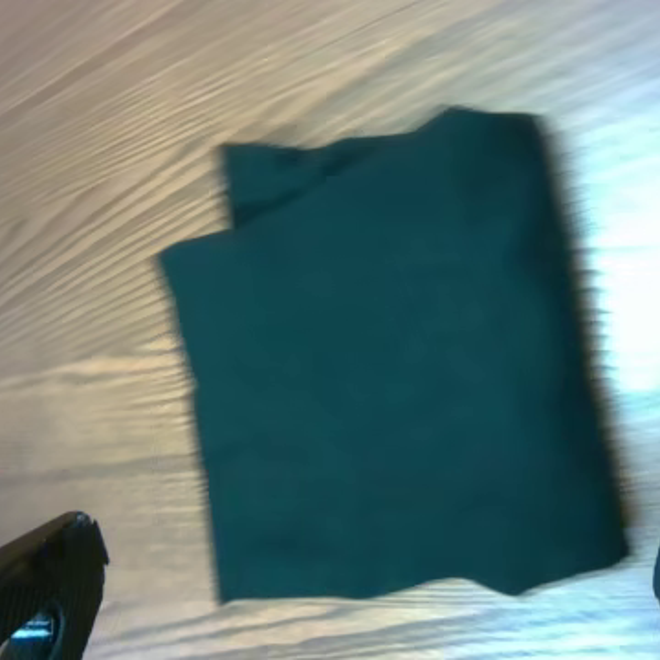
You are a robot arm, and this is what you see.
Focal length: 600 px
* **the black fabric at (x=404, y=433) left-right offset:** right: 9 mm
* **the black fabric at (x=404, y=433) distance along gripper axis:** 133 mm
